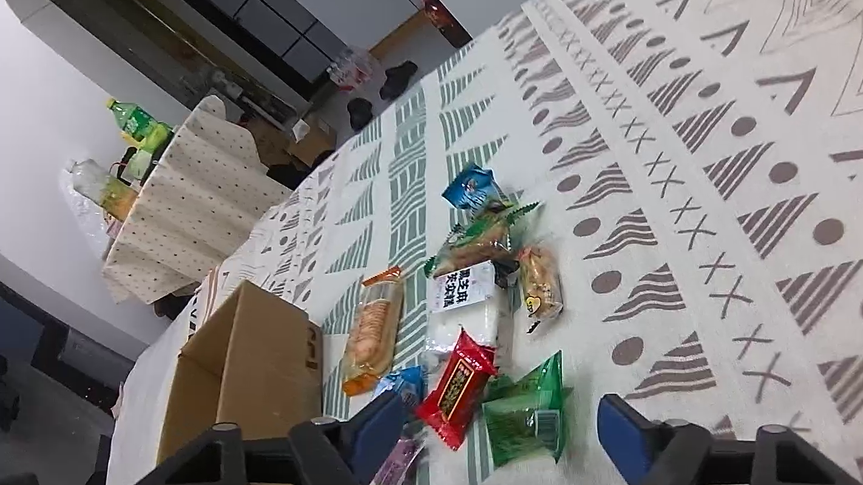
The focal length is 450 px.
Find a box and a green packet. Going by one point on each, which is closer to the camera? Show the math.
Box: pixel (247, 369), depth ~ 31.1 cm
Green packet: pixel (524, 413), depth ~ 20.9 cm
Compare the depths: 20.9 < 31.1
Closer: green packet
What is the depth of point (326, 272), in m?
0.486
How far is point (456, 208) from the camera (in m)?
0.378
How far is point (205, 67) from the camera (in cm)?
247.9
